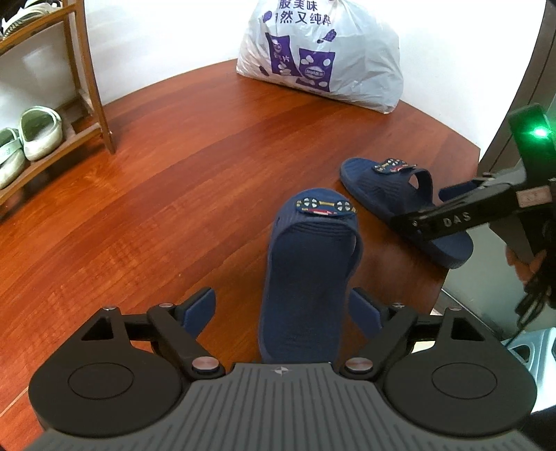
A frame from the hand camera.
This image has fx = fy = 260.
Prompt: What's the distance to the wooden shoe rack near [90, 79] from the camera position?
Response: It's roughly 23.4 centimeters from the lens.

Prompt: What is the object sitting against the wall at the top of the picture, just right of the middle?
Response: A stuffed white plastic bag

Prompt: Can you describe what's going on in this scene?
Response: A black gripper reaches in from the bottom of the view toward a dark blue slide sandal on a reddish-brown wooden floor, and a second matching sandal lies to the right near another black robotic gripper. A white plastic bag with purple print rests by the white wall, and a wooden rack holding pale shoes stands on the left.

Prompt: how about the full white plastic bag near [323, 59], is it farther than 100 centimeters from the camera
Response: nope

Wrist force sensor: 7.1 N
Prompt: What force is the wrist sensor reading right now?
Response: The wrist force sensor is reading 7.1 N.

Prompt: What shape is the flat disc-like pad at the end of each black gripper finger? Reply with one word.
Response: Round

